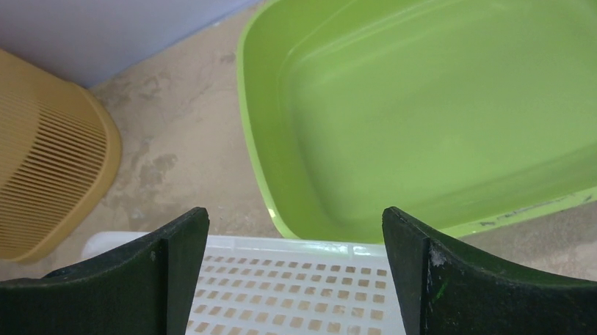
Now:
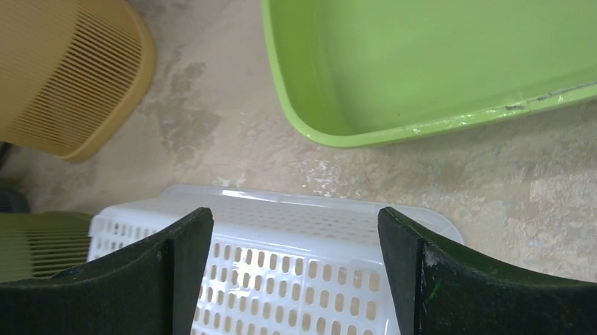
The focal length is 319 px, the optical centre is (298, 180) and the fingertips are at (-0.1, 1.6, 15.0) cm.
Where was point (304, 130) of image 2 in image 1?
[285, 232]
